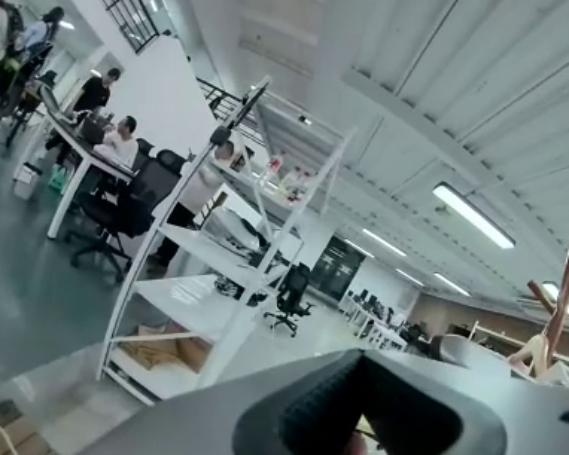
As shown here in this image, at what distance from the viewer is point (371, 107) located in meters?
1.874

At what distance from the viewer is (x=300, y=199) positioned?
111.1 centimetres

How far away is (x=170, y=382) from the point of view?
124.5 cm

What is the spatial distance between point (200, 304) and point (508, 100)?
2.534 metres

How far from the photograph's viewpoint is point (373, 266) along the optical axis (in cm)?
471.3

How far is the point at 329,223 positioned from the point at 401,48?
12.321 ft

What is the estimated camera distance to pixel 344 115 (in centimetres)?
241.1

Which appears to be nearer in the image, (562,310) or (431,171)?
(562,310)

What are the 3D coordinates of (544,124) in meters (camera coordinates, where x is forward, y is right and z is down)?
(0.825, 1.708, -0.820)

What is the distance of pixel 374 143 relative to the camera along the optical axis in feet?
8.376

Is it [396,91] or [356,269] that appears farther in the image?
[356,269]

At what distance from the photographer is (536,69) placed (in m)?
0.642

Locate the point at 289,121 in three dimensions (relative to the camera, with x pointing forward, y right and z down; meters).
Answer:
(1.259, 0.006, -0.603)

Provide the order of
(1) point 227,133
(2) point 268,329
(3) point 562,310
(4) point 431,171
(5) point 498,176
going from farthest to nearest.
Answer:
(2) point 268,329
(4) point 431,171
(5) point 498,176
(1) point 227,133
(3) point 562,310

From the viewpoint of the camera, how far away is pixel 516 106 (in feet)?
3.064

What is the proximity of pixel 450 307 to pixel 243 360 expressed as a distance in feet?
14.878

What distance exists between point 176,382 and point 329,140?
5.621 feet

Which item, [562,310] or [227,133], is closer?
[562,310]

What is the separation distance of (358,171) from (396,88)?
6.240ft

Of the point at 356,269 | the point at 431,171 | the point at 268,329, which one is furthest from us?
the point at 356,269

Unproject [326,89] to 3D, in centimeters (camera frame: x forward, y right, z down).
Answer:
(197.6, 32.8, -131.5)

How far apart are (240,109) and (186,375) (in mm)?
1643

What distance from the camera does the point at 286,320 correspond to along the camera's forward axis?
3699 mm
